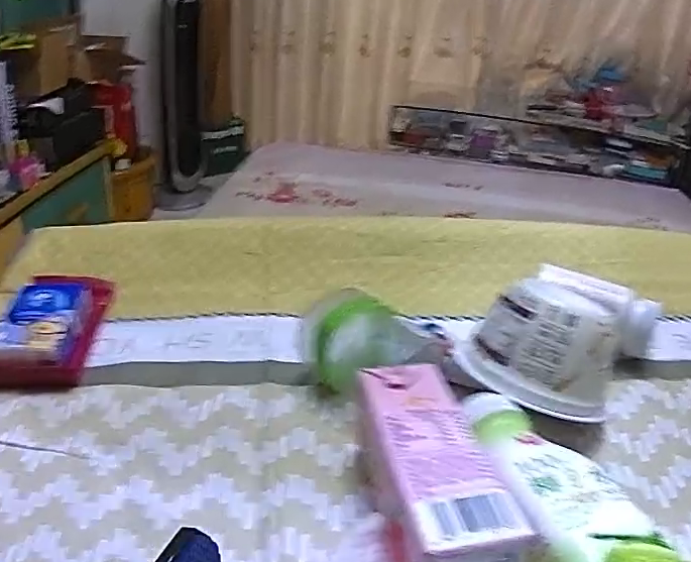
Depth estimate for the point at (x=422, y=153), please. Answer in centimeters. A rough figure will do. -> 258 cm
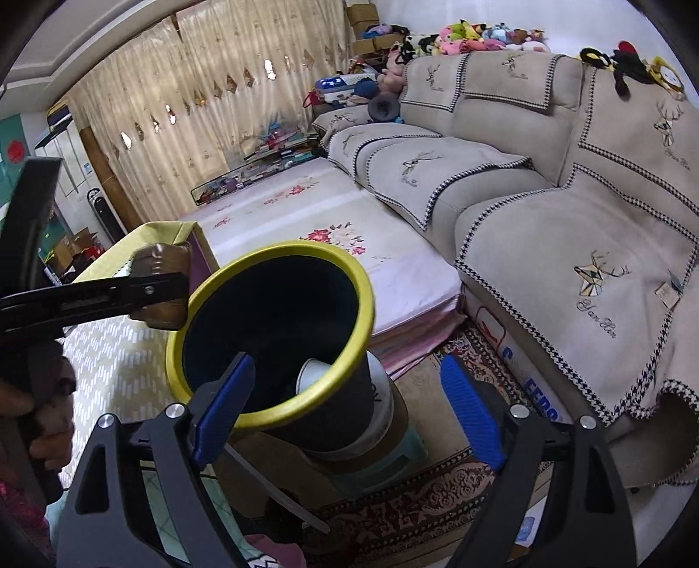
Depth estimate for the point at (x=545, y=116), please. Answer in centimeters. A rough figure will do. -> 71 cm
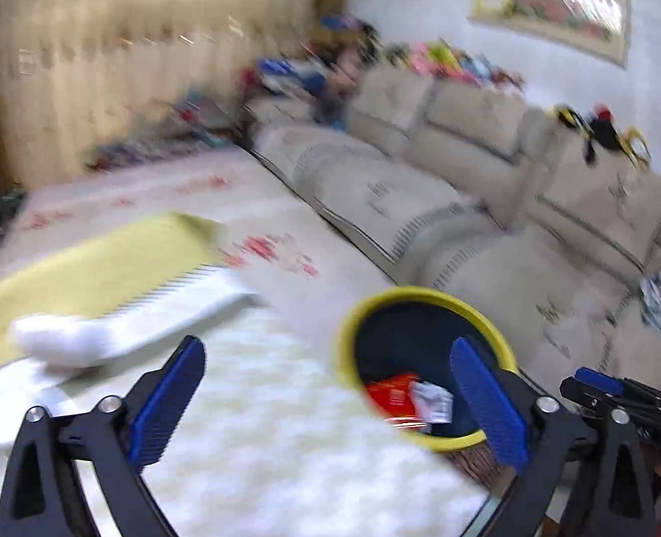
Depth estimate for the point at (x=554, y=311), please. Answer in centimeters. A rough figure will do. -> 72 cm
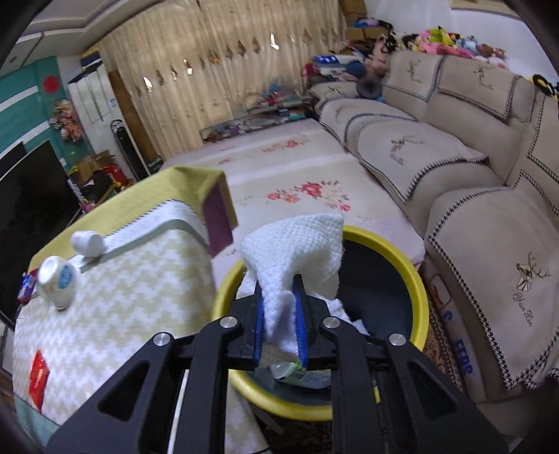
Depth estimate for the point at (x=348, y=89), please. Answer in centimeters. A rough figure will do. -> 155 cm
